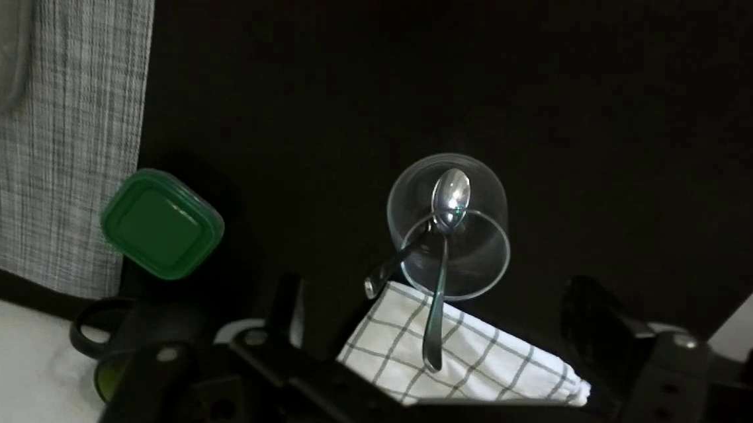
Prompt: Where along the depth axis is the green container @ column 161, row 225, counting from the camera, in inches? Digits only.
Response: 16.2

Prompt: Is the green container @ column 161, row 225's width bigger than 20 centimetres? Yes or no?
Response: No.

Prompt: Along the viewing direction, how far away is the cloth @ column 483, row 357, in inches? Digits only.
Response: 18.0

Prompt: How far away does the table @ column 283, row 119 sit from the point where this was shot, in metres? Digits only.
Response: 0.392

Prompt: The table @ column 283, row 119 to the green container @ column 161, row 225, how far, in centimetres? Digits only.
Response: 13.7

